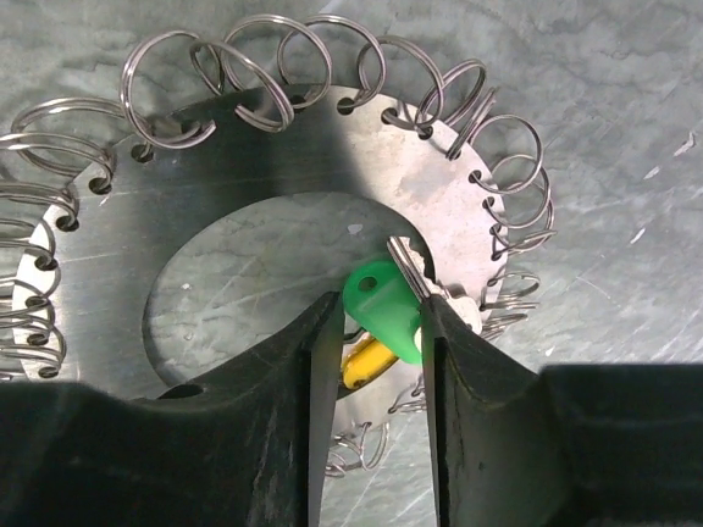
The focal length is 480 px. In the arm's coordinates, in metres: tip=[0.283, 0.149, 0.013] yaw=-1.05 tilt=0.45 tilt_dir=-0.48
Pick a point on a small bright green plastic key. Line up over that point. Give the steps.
Small bright green plastic key: at (381, 301)
Where the gripper would land: (389, 297)
Gap right in the picture ≈ -0.004 m
Gap up in the picture ≈ 0.002 m
Picture right, in the arm's axes = (cos(yaw), sin(yaw)) = (cos(-1.05), sin(-1.05)) = (0.498, -0.867)
Picture up, in the arm's axes = (-sin(yaw), cos(yaw)) = (0.867, 0.498)
Move = gap right * picture right + gap up * picture up = -0.004 * (0.498, -0.867) + 0.002 * (0.867, 0.498) = (0.000, 0.004) m
New position = tip + move = (0.283, 0.149) + (0.000, 0.004) = (0.283, 0.153) m
Distance to move = sqrt(0.000^2 + 0.004^2) = 0.004 m
Lined up before moving (within 0.02 m)? 0.004 < 0.02, so yes
